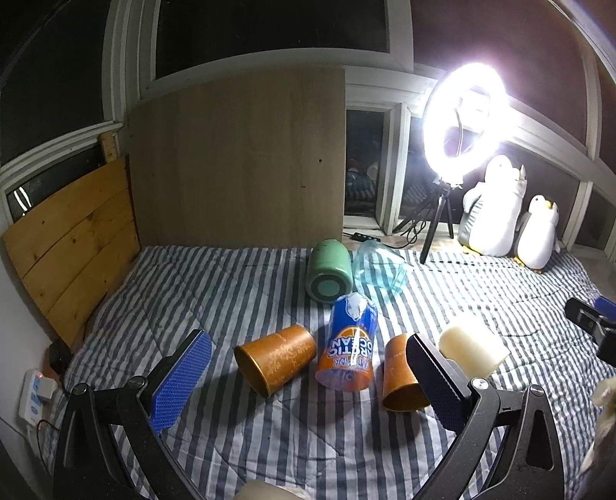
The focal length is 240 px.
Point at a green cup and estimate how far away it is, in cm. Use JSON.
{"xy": [329, 275], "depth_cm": 36.9}
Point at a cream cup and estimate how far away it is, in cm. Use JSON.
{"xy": [471, 348], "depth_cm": 24.0}
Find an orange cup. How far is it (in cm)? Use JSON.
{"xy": [275, 357], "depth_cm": 24.5}
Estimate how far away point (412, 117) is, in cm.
45.4
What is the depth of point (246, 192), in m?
0.48
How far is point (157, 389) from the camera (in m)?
0.06
